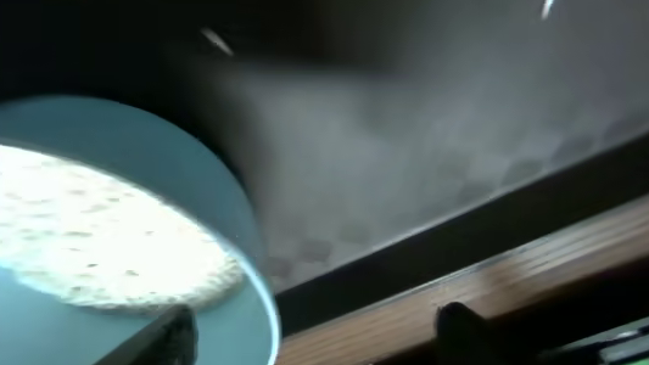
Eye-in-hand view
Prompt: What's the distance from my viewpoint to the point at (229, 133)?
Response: Approx. 12.2 cm.

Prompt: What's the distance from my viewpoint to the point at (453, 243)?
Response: Approx. 14.4 cm.

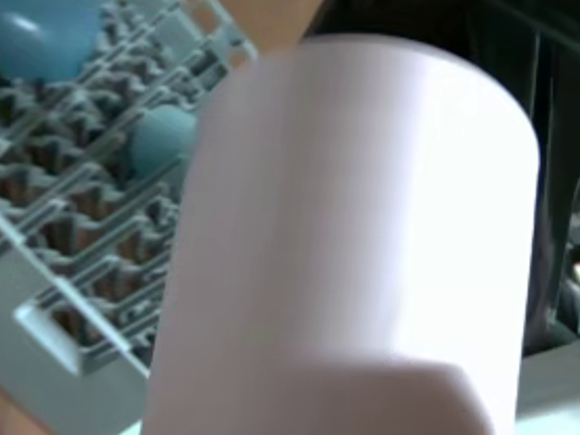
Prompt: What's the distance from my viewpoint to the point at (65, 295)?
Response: Approx. 41.4 cm.

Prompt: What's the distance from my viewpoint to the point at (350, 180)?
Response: Approx. 10.8 cm.

